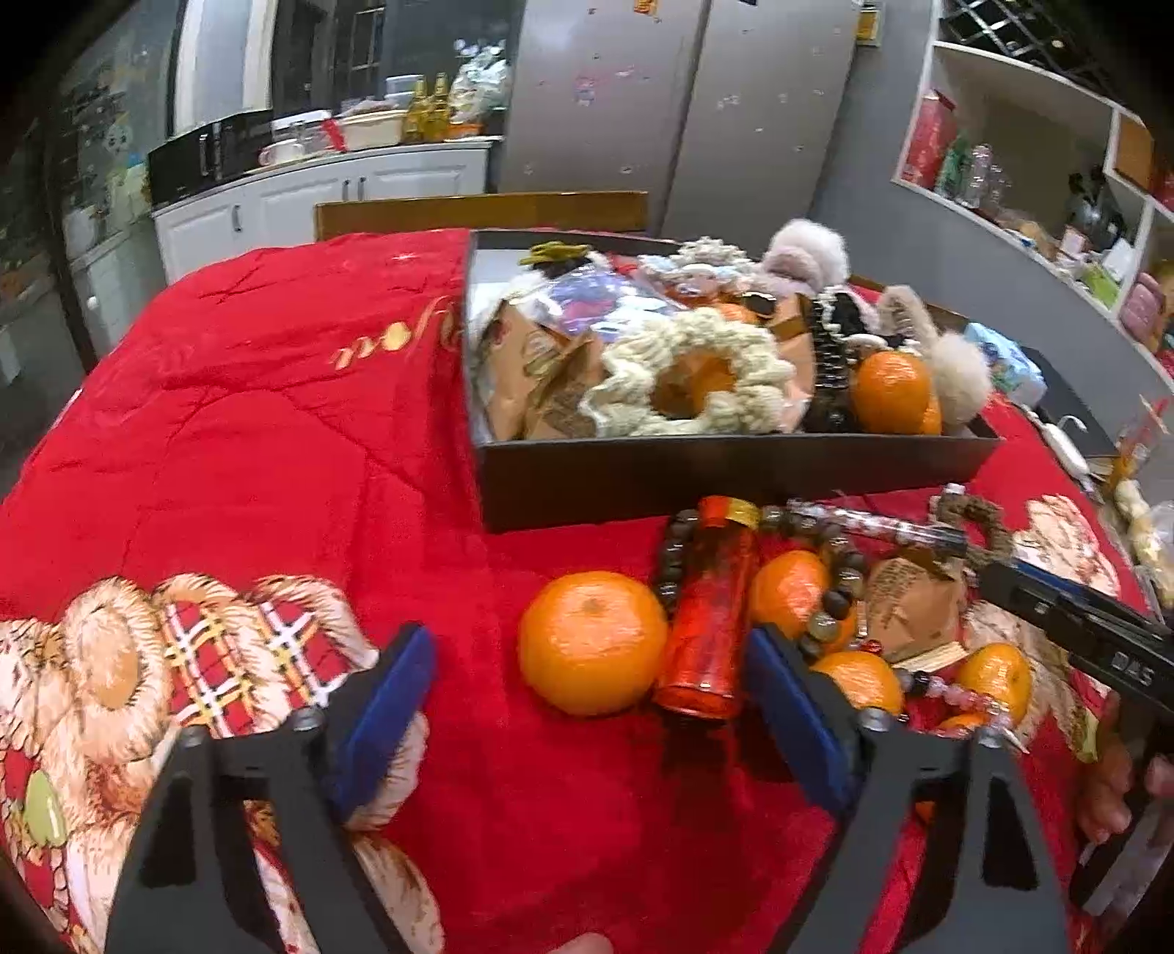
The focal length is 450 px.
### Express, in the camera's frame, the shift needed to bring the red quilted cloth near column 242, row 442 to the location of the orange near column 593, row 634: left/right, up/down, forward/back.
156 mm to the right / 58 mm down / 53 mm back.

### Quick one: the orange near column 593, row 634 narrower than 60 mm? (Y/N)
Y.

